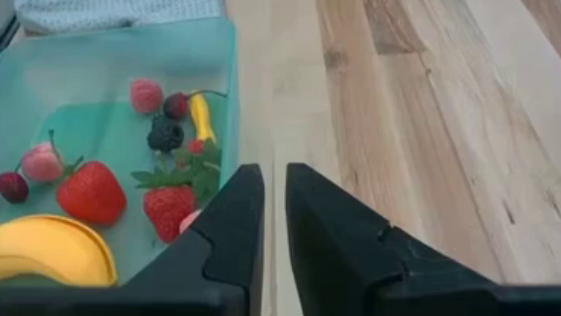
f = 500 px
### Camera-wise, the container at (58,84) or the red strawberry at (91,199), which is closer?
Closer: the red strawberry

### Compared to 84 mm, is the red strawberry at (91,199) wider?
no

